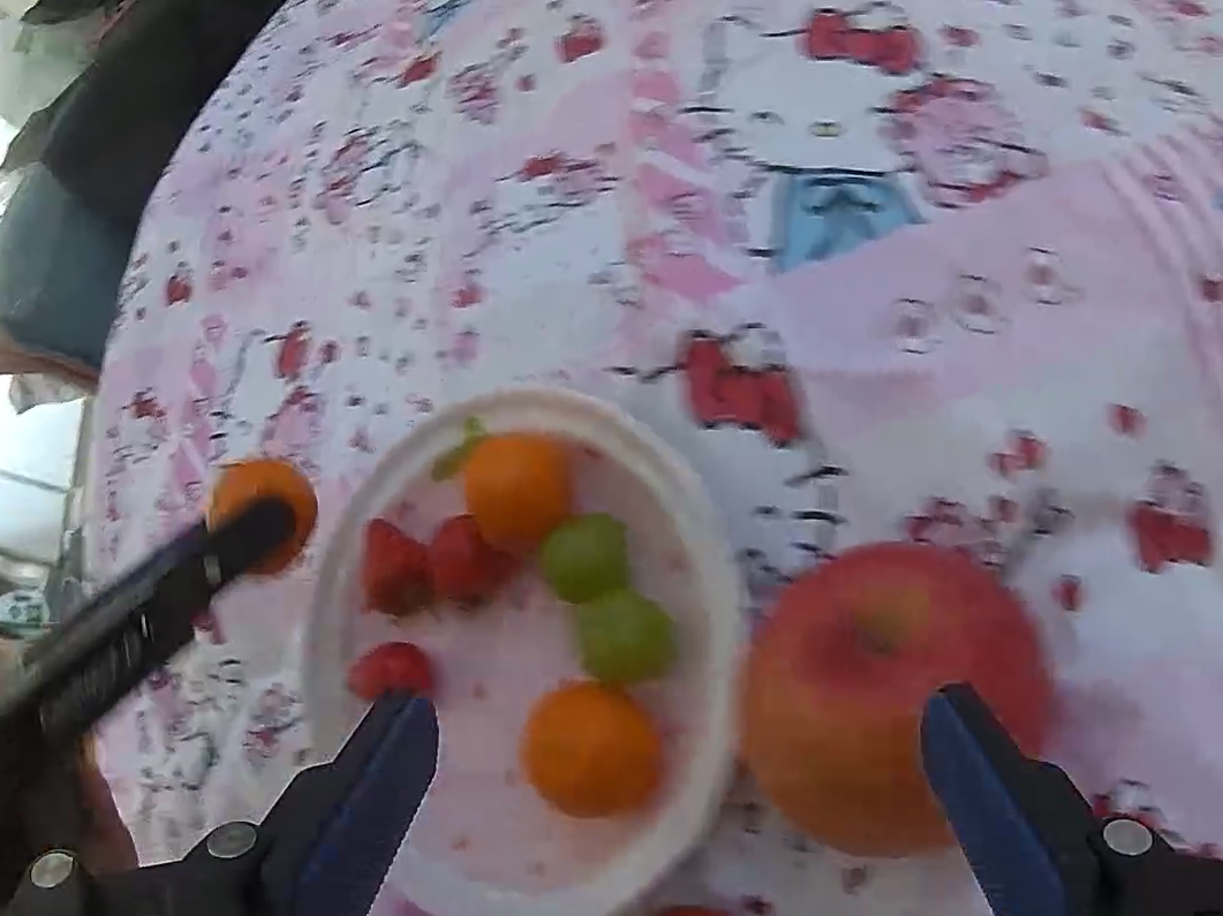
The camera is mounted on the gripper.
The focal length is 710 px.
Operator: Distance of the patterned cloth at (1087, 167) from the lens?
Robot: Roughly 179 mm.
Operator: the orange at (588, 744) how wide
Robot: Roughly 43 mm.
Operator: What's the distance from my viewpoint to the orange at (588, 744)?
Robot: Roughly 200 mm.
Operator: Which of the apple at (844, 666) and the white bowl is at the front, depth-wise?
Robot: The apple.
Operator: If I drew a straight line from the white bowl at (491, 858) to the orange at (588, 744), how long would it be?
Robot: Roughly 81 mm.
